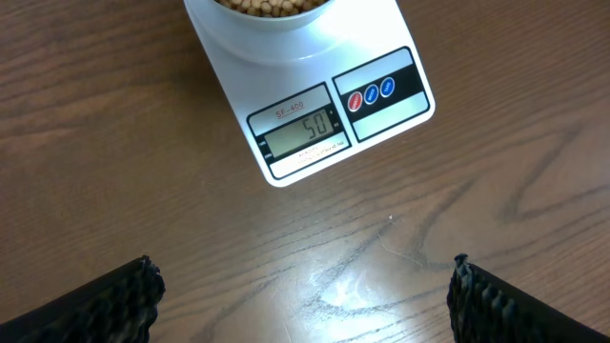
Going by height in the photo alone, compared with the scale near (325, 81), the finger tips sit lower.
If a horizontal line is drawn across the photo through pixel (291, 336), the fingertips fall above it.
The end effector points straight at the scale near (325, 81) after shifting 14 millimetres right and 30 millimetres up.
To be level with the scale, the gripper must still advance 174 millimetres.
